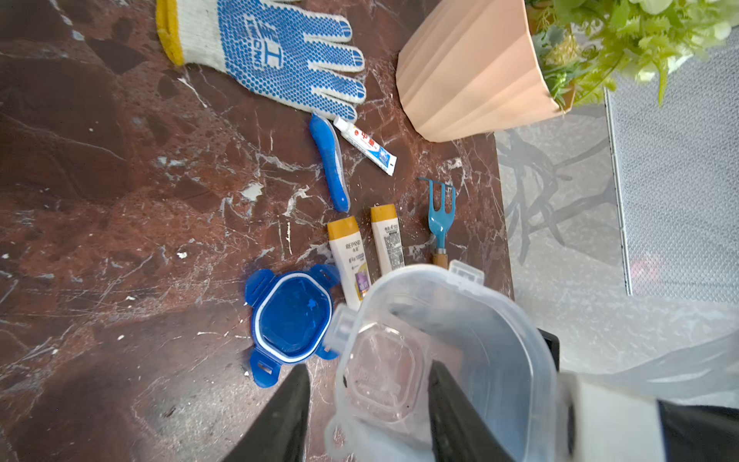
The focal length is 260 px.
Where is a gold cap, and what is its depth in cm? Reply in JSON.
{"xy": [342, 228], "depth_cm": 28.9}
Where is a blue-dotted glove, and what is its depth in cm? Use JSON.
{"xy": [270, 42], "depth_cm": 26.2}
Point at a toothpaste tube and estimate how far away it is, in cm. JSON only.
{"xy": [360, 140], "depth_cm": 32.4}
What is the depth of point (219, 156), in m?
0.235
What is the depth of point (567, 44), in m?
0.282
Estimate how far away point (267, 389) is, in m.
0.248
